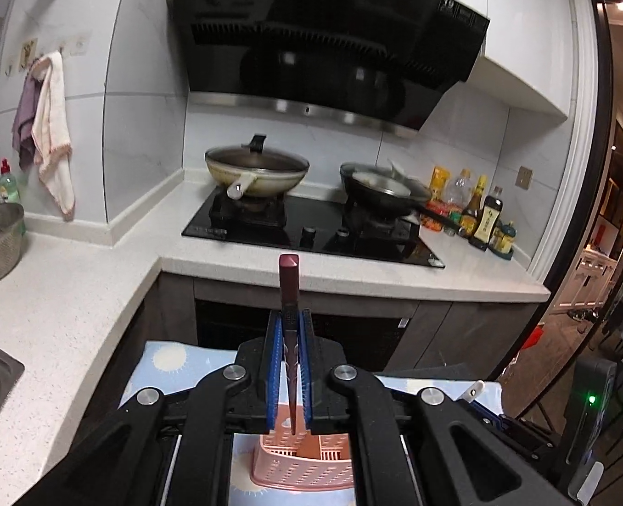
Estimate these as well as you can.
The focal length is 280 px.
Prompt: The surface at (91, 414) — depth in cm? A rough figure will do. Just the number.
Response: 27

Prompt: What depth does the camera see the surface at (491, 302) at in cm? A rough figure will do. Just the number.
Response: 78

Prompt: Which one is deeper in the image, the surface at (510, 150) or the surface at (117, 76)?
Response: surface at (510, 150)

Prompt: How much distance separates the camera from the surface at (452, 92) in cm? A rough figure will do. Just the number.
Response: 99

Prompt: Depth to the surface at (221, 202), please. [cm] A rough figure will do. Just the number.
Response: 80

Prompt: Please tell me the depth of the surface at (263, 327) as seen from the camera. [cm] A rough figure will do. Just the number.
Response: 72

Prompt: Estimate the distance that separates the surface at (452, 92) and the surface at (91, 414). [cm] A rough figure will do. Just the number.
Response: 152

